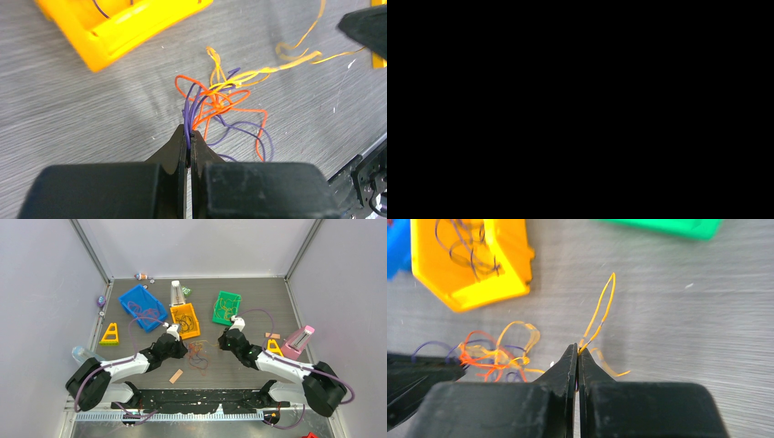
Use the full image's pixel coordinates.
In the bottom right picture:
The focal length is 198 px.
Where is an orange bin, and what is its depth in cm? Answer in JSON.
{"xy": [492, 292], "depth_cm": 23.6}
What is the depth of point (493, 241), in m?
0.19
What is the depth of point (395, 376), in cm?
18.3
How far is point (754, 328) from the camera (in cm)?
17.4
